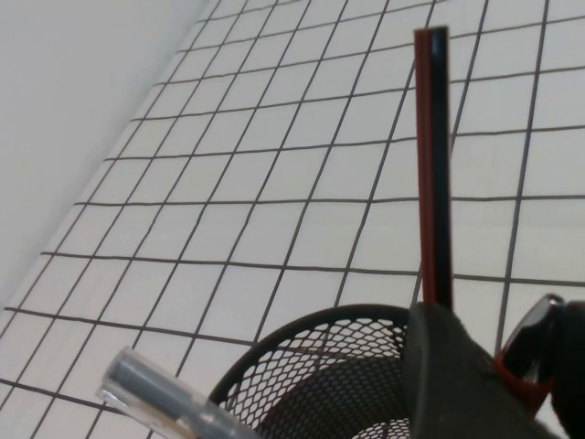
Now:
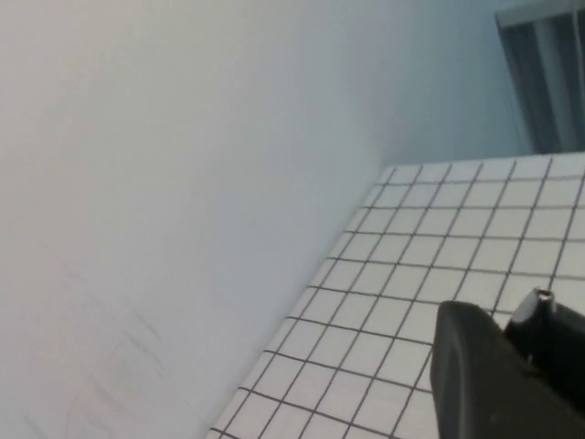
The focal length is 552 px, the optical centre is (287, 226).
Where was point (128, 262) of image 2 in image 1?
out of view
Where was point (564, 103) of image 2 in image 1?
out of view
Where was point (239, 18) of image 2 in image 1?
out of view
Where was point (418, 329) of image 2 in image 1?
[274, 138]
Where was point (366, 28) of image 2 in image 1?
out of view
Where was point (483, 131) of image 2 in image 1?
out of view
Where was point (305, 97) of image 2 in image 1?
out of view
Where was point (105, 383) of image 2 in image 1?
out of view
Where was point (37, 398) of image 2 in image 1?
out of view
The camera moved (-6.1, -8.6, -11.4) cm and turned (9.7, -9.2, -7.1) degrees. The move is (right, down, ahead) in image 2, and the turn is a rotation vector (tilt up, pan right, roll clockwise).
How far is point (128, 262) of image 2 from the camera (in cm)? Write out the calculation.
Match in image 1: out of view, so can't triangulate
Depth ≈ 44.4 cm
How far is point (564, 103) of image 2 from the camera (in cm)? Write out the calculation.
Match in image 1: out of view, so can't triangulate
Depth ≈ 99.0 cm
